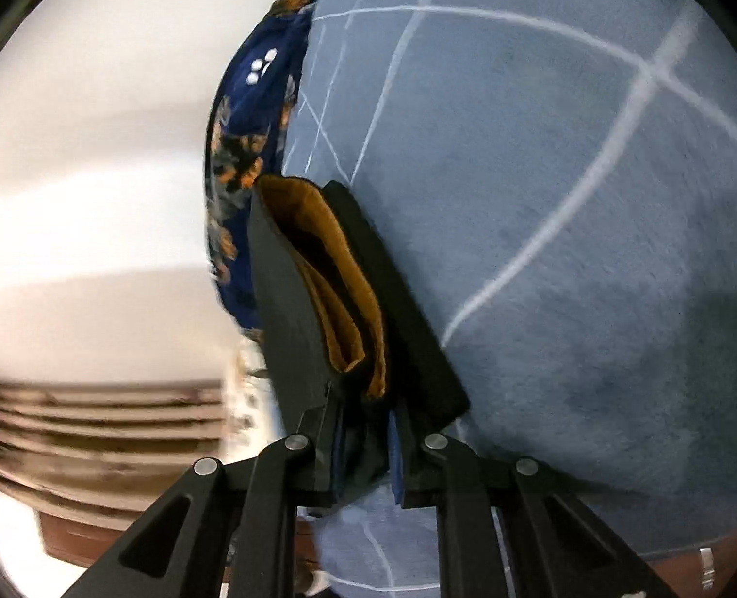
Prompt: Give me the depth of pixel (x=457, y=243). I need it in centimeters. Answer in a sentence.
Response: Pixel (x=457, y=243) is at a depth of 9.9 centimeters.

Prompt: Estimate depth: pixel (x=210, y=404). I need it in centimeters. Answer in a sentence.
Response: In this image, the depth of pixel (x=210, y=404) is roughly 121.1 centimeters.

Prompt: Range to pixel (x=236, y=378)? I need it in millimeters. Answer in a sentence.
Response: From where the picture was taken, pixel (x=236, y=378) is about 1017 millimeters away.

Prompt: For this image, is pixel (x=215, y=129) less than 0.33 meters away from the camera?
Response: No

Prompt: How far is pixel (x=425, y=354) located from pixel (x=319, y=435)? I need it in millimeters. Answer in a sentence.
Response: The actual distance between pixel (x=425, y=354) and pixel (x=319, y=435) is close to 49 millimeters.

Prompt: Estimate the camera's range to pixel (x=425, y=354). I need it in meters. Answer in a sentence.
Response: Relative to the camera, pixel (x=425, y=354) sits at a depth of 0.107 meters.

